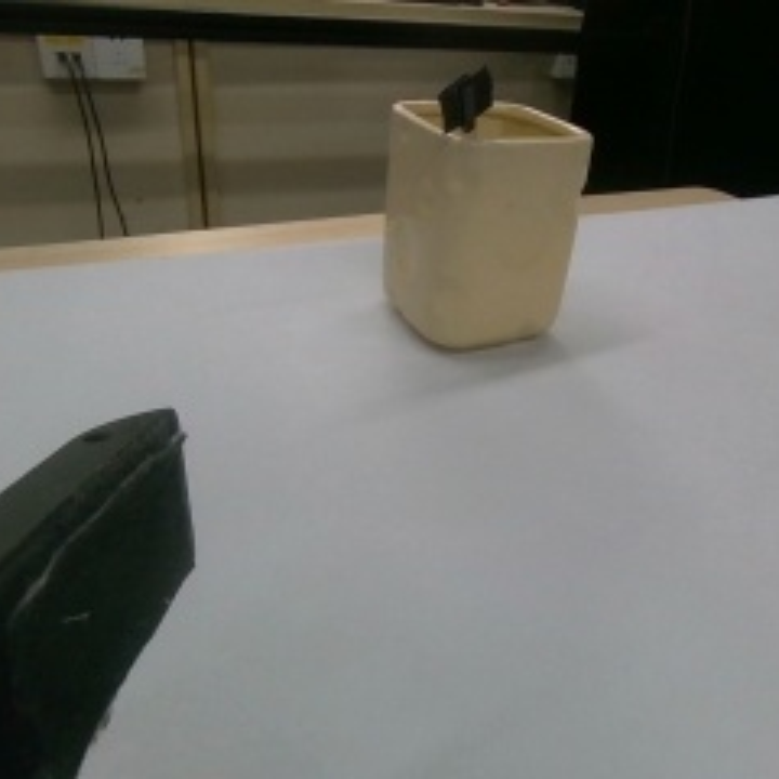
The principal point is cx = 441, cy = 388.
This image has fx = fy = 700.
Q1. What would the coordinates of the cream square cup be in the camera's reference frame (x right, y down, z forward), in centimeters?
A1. (1.9, -7.6, 32.3)

